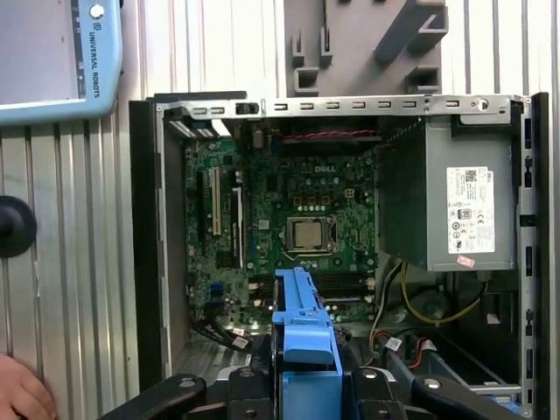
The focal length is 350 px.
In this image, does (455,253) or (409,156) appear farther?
(409,156)

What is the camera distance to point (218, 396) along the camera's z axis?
0.104 metres

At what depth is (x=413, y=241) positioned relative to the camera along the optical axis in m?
0.342

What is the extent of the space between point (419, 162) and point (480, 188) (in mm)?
58

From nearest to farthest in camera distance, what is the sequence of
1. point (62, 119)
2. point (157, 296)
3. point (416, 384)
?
point (416, 384), point (157, 296), point (62, 119)

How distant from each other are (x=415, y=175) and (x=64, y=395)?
1.739 feet

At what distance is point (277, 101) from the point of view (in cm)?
29.1

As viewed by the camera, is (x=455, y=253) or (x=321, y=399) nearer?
(x=321, y=399)

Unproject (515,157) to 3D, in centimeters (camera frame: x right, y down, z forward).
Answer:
(20.8, -5.0, 30.3)

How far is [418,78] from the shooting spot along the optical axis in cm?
43.5

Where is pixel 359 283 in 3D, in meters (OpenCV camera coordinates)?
(0.102, 0.089, 0.446)

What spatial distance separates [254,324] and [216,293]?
6.3 cm

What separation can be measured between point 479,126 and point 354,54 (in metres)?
0.219

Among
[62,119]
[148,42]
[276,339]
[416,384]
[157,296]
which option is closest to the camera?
[416,384]

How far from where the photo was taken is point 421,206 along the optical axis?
12.70 inches

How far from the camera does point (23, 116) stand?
42.6 cm

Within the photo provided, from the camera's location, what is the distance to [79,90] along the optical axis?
16.73 inches

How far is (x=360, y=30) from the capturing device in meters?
0.451

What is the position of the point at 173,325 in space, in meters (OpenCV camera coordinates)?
(-0.102, 0.107, 0.330)

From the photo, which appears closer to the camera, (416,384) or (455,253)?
(416,384)

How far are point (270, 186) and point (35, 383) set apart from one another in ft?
1.333

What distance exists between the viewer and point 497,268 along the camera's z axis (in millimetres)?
310

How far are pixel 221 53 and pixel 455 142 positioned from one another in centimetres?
31.6
